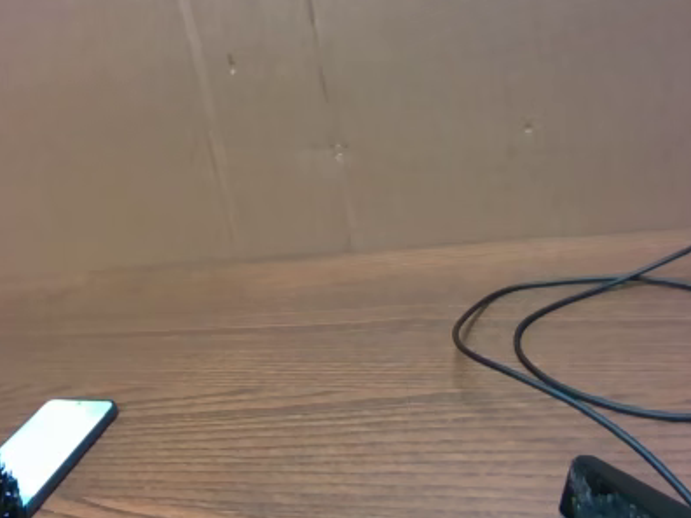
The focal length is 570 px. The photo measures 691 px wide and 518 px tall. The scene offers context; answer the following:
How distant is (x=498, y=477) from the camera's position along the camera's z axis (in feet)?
1.080

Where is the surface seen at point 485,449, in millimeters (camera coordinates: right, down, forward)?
(84, 116, 350)

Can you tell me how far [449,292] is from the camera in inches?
21.21

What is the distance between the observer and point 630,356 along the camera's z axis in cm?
41.1

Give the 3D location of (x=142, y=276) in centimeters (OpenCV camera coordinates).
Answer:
(-26.6, 2.3, 71.5)

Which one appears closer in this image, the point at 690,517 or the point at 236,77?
the point at 690,517

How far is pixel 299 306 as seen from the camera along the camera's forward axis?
56.3 centimetres

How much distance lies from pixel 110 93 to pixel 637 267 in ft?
1.928

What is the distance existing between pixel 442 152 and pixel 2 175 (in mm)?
584

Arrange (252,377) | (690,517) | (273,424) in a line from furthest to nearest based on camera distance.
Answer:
(252,377) > (273,424) > (690,517)

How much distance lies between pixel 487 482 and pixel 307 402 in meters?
0.145

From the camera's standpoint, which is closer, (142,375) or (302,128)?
(142,375)

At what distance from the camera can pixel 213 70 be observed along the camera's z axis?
24.30 inches

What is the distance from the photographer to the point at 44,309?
668 millimetres

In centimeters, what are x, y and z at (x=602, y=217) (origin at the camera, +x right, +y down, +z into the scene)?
(25.3, -4.1, 58.9)

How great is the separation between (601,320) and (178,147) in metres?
0.480

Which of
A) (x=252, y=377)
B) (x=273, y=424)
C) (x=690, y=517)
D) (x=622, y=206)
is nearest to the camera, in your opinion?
(x=690, y=517)

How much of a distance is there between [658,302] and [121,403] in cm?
44.2

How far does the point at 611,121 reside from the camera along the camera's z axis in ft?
1.817

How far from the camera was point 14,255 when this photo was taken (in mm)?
785

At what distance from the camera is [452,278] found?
1.848ft

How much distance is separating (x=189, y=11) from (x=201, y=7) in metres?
0.015

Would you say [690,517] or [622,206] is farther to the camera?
[622,206]
